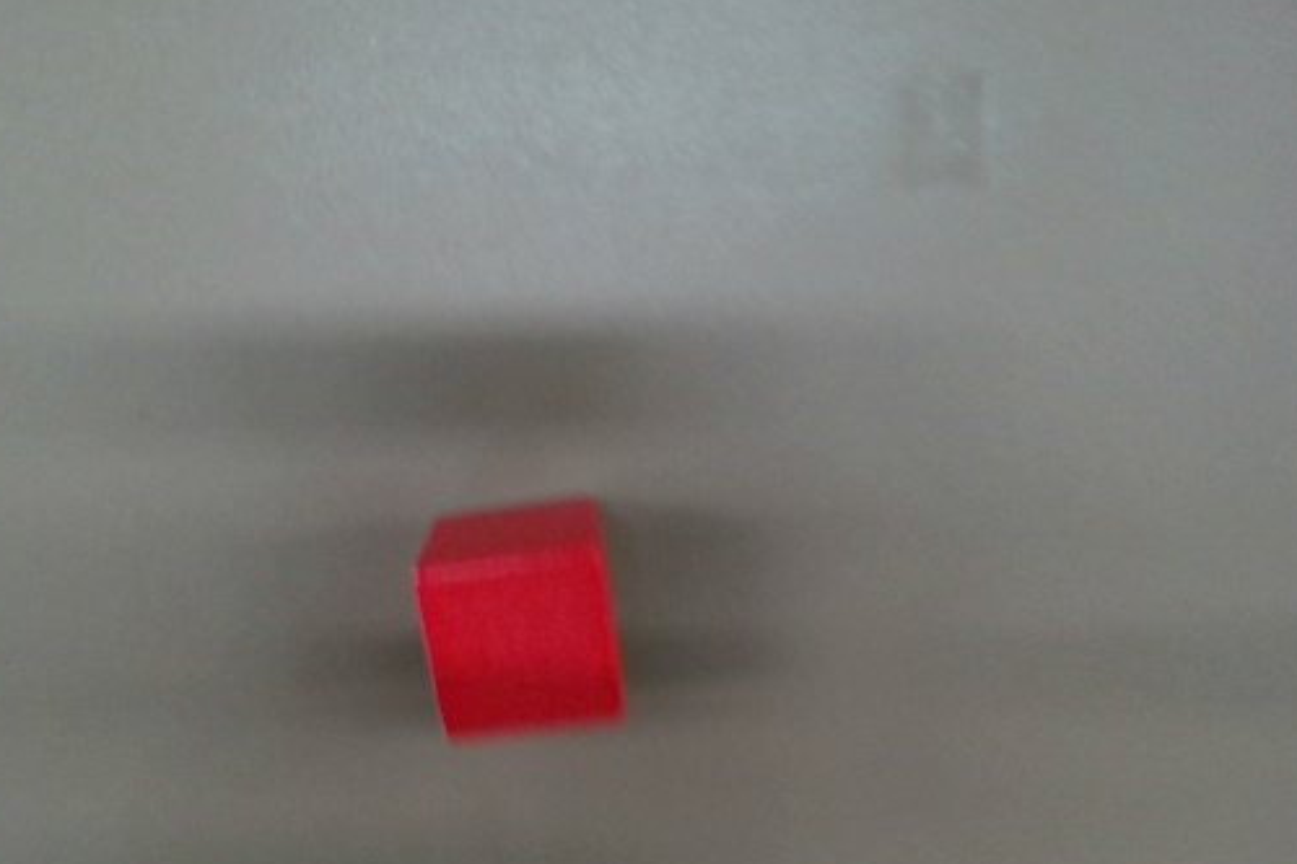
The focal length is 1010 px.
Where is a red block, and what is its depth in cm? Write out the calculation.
Pixel: (512, 579)
Endpoints: (424, 631), (611, 606)
Size in pixels = √((611 - 424)² + (631 - 606)²) = 189 px
Actual size ≈ 4.7 cm
Depth = focal length · actual size / size in pixels = 1010 · 4.7 / 189 = 25.1 cm
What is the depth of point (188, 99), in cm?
26.6
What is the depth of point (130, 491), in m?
0.297
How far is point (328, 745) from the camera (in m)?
0.322
